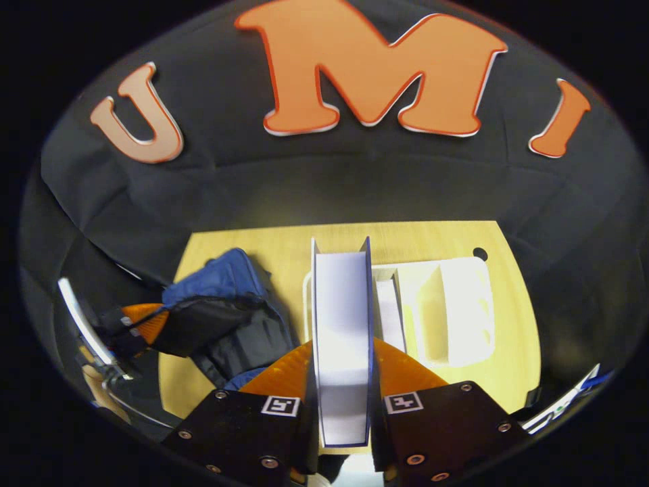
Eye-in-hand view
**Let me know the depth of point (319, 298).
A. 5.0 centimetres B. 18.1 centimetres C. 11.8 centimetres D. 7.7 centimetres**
C. 11.8 centimetres

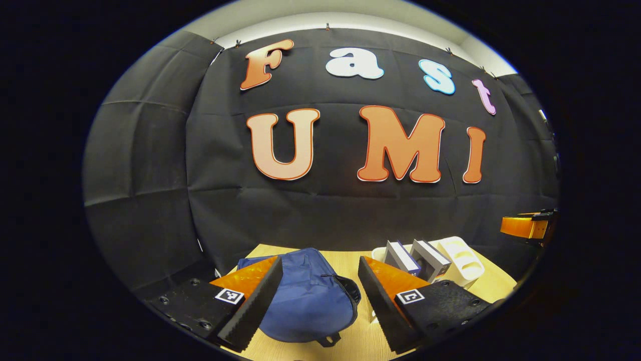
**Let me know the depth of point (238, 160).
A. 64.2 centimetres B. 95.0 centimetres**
A. 64.2 centimetres

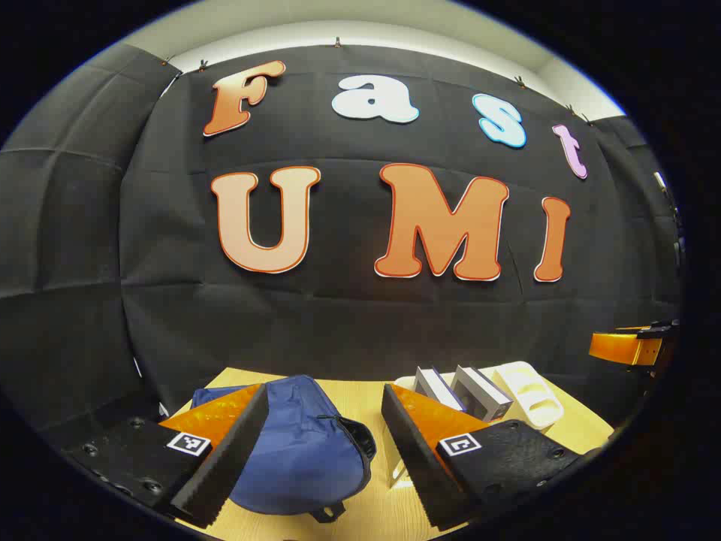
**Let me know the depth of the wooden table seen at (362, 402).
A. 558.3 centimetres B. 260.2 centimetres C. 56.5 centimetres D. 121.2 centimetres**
C. 56.5 centimetres

